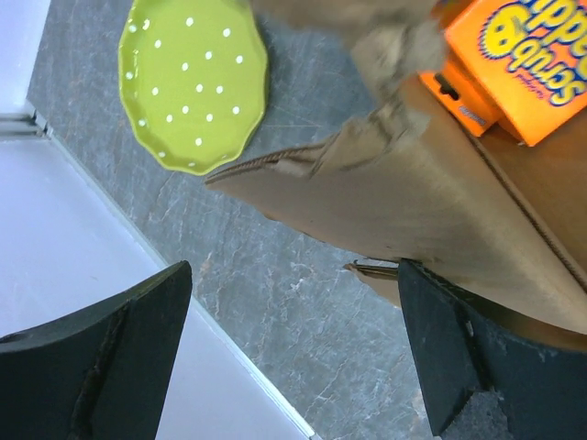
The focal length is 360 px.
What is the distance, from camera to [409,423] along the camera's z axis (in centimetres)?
36.8

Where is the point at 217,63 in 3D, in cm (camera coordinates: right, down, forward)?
(-8.1, -15.8, 35.8)

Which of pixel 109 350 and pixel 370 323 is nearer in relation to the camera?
pixel 109 350

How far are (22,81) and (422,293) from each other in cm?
64.7

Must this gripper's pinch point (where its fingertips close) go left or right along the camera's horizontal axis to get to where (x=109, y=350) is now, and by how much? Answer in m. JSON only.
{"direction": "left", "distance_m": 0.044}

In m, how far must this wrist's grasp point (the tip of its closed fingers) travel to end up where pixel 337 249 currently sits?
0.21

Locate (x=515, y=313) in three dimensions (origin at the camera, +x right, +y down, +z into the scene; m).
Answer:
(0.054, 0.023, 0.088)

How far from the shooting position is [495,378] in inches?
2.97

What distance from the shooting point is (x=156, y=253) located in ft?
1.57

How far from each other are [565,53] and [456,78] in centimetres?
5.5

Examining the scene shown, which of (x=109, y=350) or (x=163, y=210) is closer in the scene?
(x=109, y=350)

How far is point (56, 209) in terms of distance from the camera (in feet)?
1.70

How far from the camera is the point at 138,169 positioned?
1.501 ft

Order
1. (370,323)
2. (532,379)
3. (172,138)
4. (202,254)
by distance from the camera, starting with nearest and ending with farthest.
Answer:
(532,379), (370,323), (172,138), (202,254)

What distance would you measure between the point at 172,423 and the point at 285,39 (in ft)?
1.41

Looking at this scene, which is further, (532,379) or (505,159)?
(505,159)

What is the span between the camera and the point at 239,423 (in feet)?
1.50

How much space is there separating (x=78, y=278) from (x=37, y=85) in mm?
286

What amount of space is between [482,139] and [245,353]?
14.11 inches

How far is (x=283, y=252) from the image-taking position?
388mm

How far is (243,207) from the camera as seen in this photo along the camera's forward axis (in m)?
0.40

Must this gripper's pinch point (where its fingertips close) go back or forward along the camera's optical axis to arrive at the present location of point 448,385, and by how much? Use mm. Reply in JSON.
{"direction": "back", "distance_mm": 50}

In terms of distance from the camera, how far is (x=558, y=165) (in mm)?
209

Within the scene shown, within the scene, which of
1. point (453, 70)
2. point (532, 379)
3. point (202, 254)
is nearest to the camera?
point (532, 379)

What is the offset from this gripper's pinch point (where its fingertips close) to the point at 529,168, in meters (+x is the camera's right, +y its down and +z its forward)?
(0.142, -0.051, 0.068)

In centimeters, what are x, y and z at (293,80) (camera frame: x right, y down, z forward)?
(-0.5, -13.3, 33.6)

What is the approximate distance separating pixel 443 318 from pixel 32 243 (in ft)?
1.73
